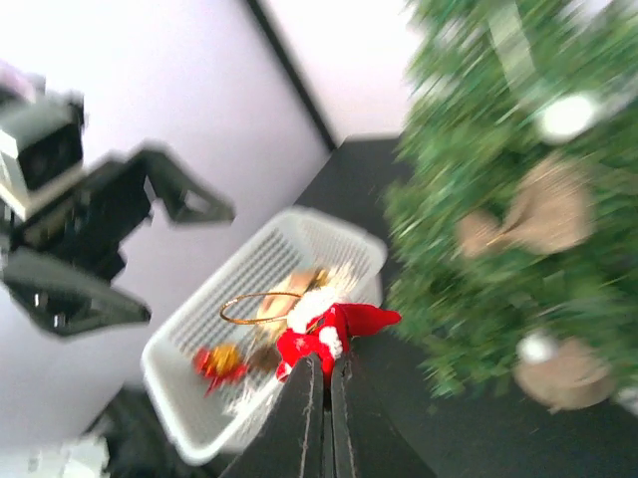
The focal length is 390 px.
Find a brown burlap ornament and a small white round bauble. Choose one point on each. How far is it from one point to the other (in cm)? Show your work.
Brown burlap ornament: at (574, 380), depth ≈ 35.3 cm
Small white round bauble: at (536, 348), depth ≈ 20.6 cm
Difference in the image plane ≈ 14.0 cm
Depth difference = 35.3 - 20.6 = 14.7 cm
Total distance = √(difference in the image plane² + depth difference²) = √(14.0² + 14.7²) = 20.3 cm
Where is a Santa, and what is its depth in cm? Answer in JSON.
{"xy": [324, 323], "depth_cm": 10.3}
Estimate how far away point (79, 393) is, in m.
0.694
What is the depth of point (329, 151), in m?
1.053
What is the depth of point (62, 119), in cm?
21.6
